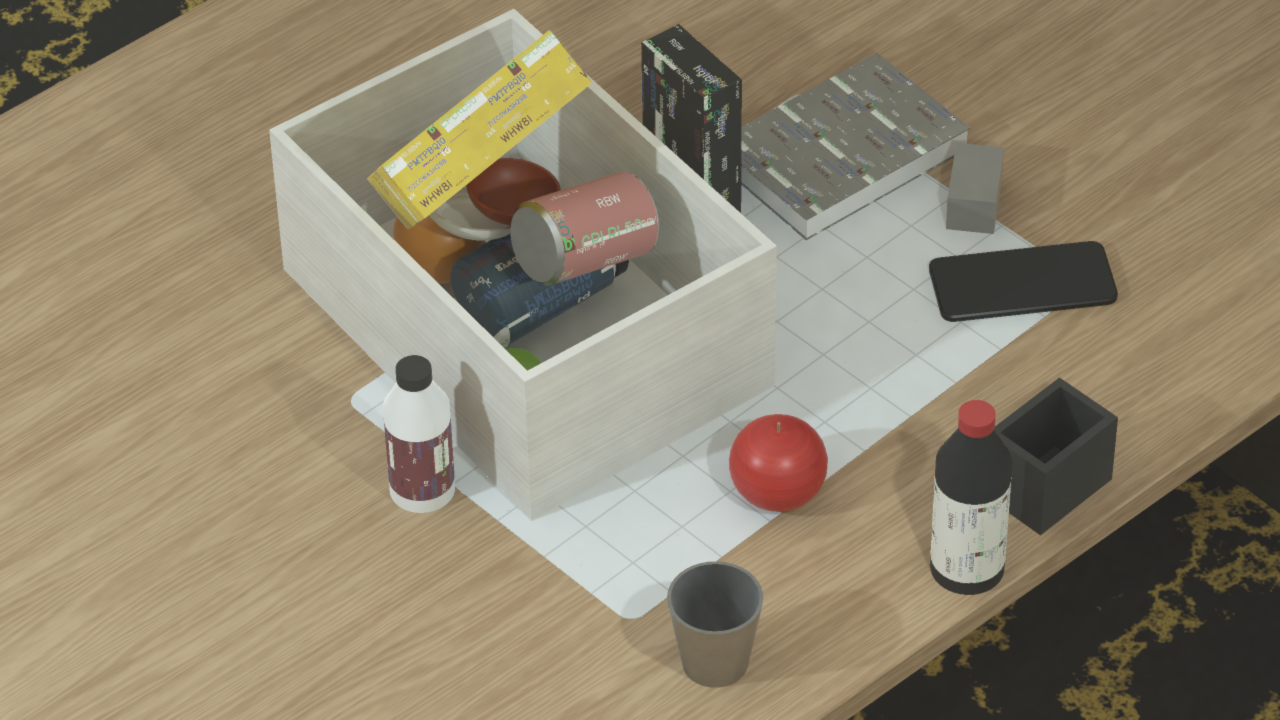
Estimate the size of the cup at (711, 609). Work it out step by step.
Physical span: about 10.1 cm
Edges: (695, 682), (723, 562)
Span in the image = sqrt((723 - 695)^2 + (682 - 562)^2) = 123 px
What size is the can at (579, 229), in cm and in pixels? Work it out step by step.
Physical span: about 12.7 cm
Edges: (514, 251), (655, 204)
Span in the image = sqrt((655 - 514)^2 + (251 - 204)^2) = 149 px
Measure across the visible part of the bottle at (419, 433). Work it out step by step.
Physical span: about 5.6 cm
Edges: (385, 436), (451, 431)
Span in the image = sqrt((451 - 385)^2 + (436 - 431)^2) = 66 px
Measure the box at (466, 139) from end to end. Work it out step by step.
Physical span: about 20.3 cm
Edges: (388, 203), (570, 55)
Span in the image = sqrt((570 - 388)^2 + (203 - 55)^2) = 235 px
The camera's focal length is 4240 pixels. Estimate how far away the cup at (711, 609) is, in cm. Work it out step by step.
Distance = focal length * physical span / span in the image = 4240 * 10.1 / 123 = 348.2 cm
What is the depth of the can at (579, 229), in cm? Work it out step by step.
Distance = focal length * physical span / span in the image = 4240 * 12.7 / 149 = 361.4 cm
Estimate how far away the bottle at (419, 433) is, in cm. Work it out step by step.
Distance = focal length * physical span / span in the image = 4240 * 5.6 / 66 = 359.8 cm
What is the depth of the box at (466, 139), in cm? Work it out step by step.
Distance = focal length * physical span / span in the image = 4240 * 20.3 / 235 = 366.3 cm
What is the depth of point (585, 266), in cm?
359.7
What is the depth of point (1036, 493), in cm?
353.1
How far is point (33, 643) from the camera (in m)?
3.49
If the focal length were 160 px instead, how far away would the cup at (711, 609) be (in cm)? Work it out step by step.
Distance = focal length * physical span / span in the image = 160 * 10.1 / 123 = 13.1 cm
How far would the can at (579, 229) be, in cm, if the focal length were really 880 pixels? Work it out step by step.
Distance = focal length * physical span / span in the image = 880 * 12.7 / 149 = 75.0 cm
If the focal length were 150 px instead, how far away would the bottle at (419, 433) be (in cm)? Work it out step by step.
Distance = focal length * physical span / span in the image = 150 * 5.6 / 66 = 12.7 cm
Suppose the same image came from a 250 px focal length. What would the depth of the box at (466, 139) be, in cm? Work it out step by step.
Distance = focal length * physical span / span in the image = 250 * 20.3 / 235 = 21.6 cm
